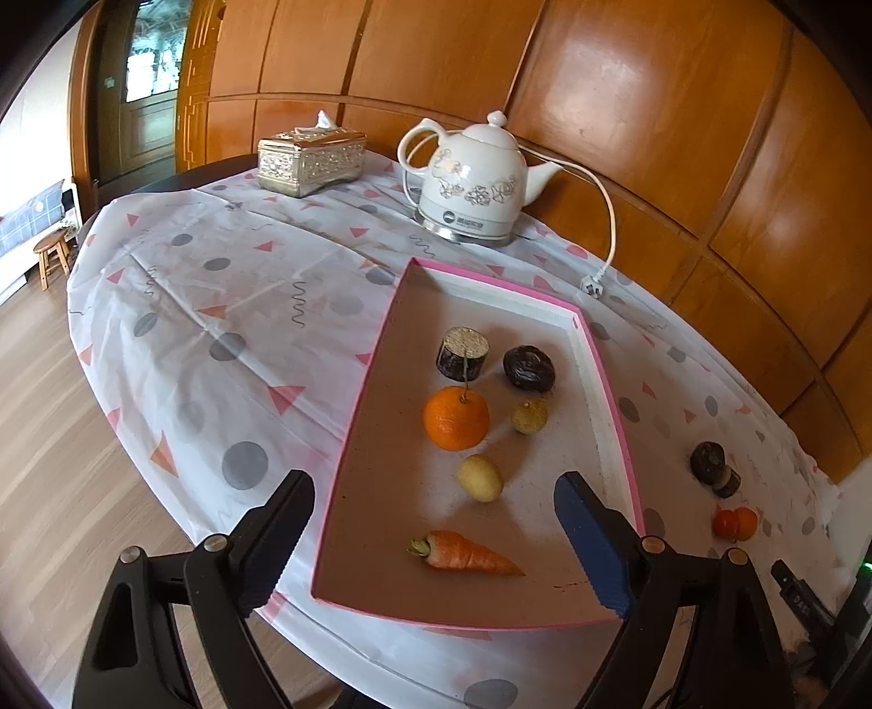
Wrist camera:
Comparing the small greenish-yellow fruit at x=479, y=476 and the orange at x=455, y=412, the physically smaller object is the small greenish-yellow fruit.
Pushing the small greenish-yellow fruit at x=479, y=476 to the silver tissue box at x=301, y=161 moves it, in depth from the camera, farther
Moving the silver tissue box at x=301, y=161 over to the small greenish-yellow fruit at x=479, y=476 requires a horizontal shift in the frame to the right.
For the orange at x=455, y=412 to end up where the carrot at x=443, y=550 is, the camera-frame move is 0.8 cm to the left, 6.4 cm down and 4.4 cm back.
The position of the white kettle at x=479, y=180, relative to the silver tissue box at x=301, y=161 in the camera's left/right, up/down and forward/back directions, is 26.2 cm to the right, 7.9 cm down and 3.0 cm back.
